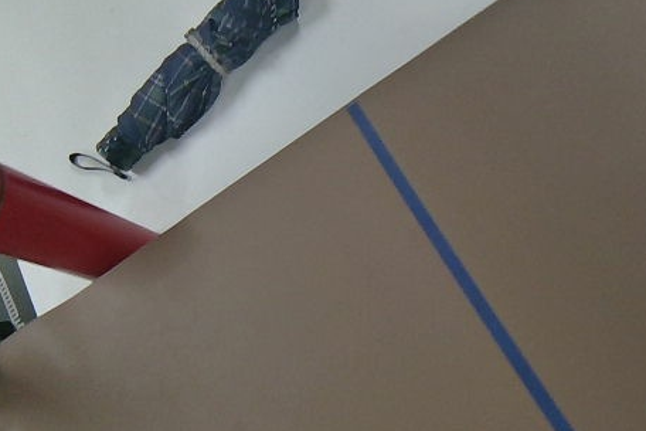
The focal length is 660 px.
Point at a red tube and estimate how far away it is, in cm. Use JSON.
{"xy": [34, 227], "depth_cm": 43.8}
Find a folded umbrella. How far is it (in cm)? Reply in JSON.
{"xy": [199, 63], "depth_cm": 55.8}
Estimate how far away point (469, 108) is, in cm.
46.9
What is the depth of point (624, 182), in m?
0.427
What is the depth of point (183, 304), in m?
0.495
